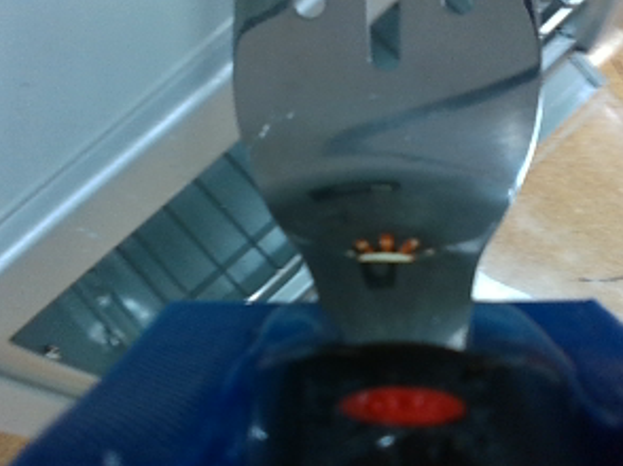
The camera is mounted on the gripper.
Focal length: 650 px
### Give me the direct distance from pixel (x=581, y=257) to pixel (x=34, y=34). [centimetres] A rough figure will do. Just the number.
33

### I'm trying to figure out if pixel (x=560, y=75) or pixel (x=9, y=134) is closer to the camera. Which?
pixel (x=9, y=134)

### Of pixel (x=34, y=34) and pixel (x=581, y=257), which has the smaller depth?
pixel (x=34, y=34)

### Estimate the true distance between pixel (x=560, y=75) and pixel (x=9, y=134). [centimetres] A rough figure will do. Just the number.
29

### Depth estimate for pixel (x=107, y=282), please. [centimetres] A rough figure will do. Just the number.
29

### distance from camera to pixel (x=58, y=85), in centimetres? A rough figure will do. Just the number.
18

